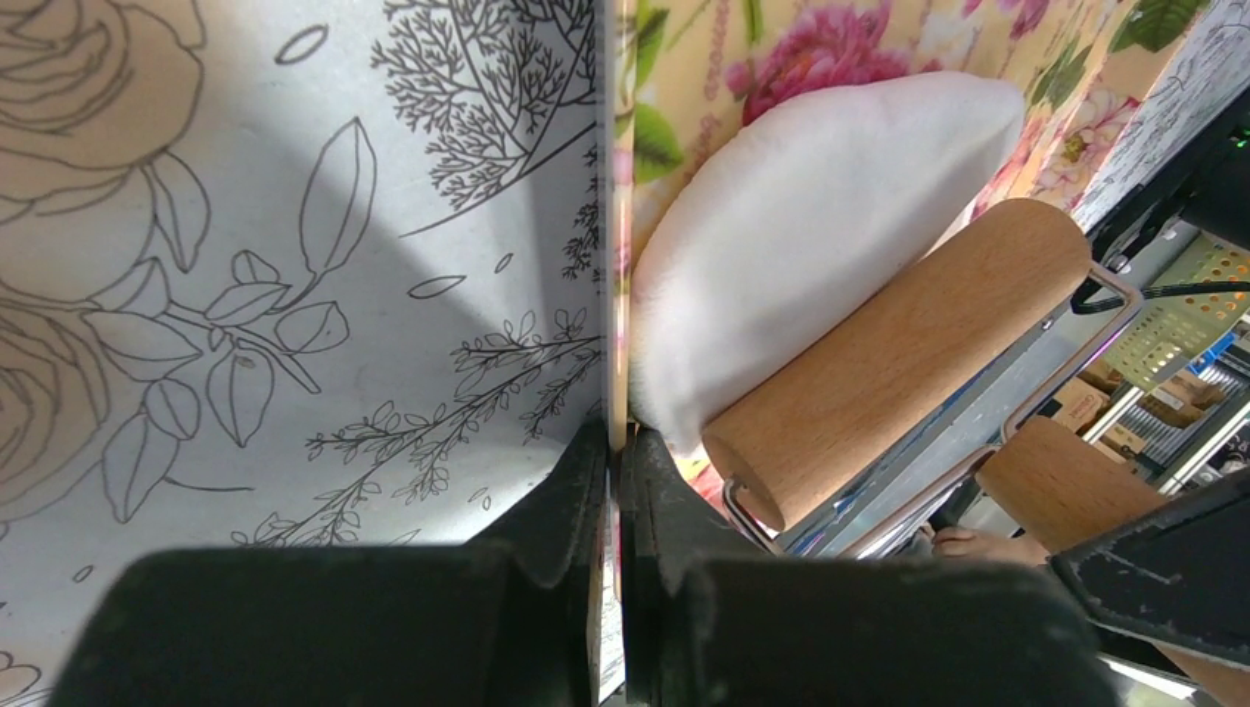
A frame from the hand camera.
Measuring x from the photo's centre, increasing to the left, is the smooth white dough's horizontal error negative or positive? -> negative
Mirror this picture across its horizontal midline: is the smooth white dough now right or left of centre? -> right
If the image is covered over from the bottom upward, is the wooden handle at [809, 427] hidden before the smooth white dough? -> yes
